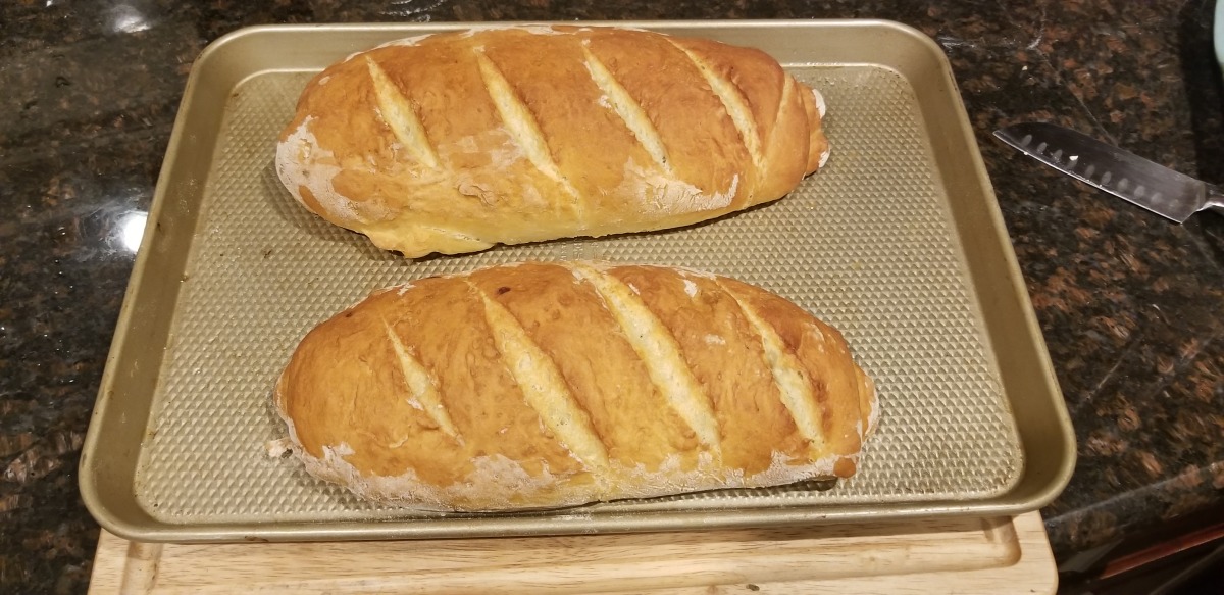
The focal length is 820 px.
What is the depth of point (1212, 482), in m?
0.383
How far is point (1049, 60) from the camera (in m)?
0.524
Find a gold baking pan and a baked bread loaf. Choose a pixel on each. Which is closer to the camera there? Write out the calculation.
Gold baking pan: pixel (801, 249), depth ≈ 44.9 cm
Baked bread loaf: pixel (573, 390), depth ≈ 35.1 cm
Compare the depths: 35.1 < 44.9
Closer to the camera: baked bread loaf
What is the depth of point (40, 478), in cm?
38.2
